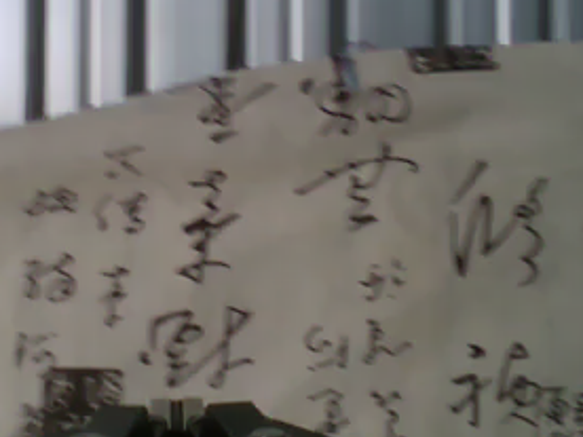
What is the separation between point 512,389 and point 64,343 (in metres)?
0.170

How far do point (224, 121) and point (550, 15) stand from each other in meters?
0.133

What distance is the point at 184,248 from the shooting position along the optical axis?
36.5 centimetres

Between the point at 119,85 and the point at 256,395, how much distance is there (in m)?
0.130

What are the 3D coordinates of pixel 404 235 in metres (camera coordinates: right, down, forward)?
(0.043, 0.006, 0.371)

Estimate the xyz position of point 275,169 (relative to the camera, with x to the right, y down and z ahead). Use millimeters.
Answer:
(-6, -18, 364)

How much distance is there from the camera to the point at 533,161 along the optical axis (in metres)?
0.373

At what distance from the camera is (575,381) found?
0.377 m

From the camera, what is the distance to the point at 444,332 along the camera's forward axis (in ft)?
1.224

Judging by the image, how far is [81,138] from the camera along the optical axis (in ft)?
1.126

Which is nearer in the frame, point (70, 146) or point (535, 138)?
point (70, 146)

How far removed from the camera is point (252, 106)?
0.349 meters

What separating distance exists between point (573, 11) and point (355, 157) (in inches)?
3.96

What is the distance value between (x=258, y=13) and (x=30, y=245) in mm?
126

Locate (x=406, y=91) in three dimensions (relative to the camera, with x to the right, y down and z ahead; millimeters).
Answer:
(43, -48, 361)

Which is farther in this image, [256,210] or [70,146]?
[256,210]

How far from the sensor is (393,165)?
368 mm

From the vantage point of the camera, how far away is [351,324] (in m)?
0.371

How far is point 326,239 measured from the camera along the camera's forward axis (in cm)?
36.9

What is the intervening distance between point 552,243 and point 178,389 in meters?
0.152
